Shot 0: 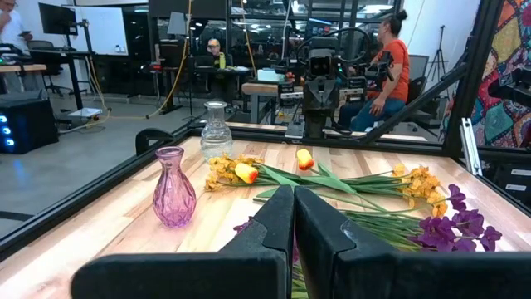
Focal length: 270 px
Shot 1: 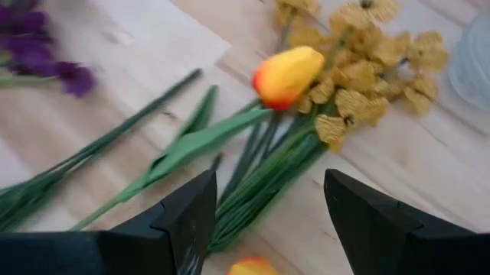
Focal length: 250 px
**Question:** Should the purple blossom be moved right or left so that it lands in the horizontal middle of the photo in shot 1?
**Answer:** right

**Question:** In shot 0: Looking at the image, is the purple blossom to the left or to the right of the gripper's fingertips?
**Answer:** right

